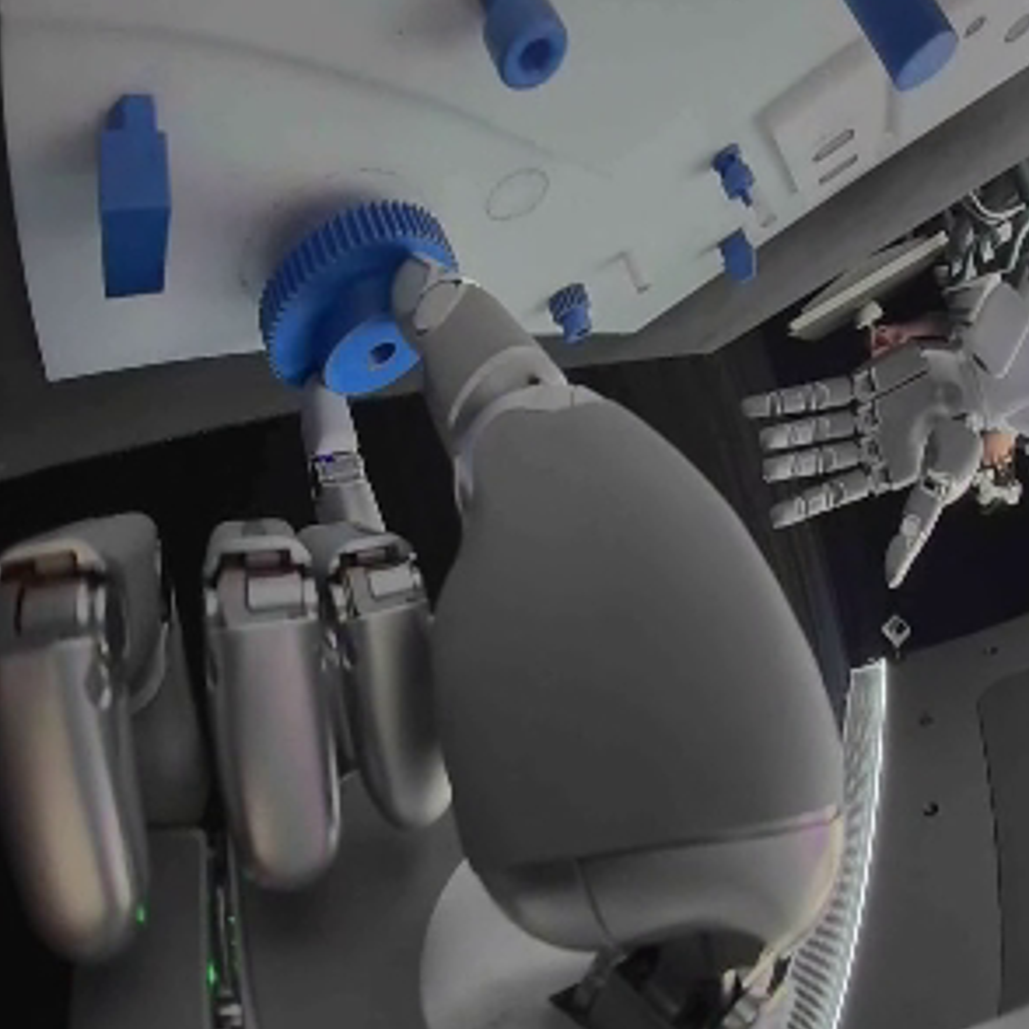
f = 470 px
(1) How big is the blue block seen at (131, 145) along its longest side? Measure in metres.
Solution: 0.031 metres.
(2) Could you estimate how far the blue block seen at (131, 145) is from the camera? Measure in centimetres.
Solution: 6.4 centimetres.
